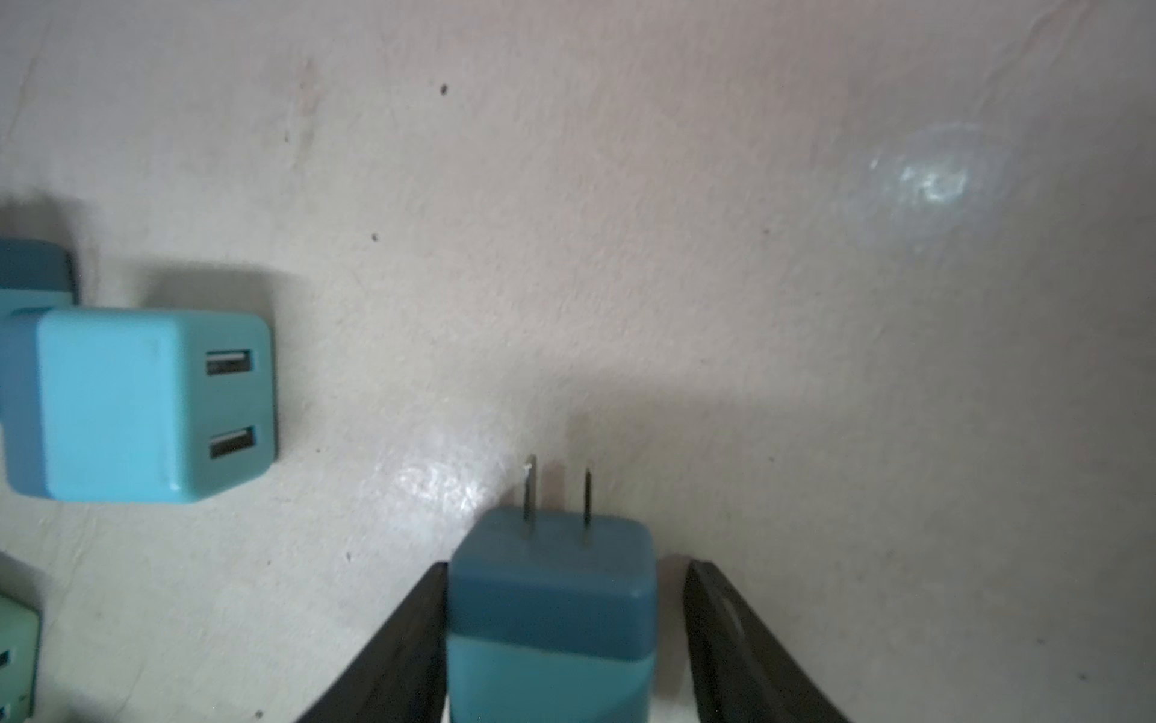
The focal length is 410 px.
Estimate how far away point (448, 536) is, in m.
0.106
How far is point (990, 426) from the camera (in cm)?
8.7
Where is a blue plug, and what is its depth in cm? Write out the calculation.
Pixel: (551, 596)
Opposite edges: (447, 589), (656, 589)
Size in the image = 656 - 447 = 209 px
Physical size ≈ 4.0 cm
Distance from the camera = focal length · physical size / size in the image = 410 · 4.0 / 209 = 7.8 cm
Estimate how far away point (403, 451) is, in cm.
10.6
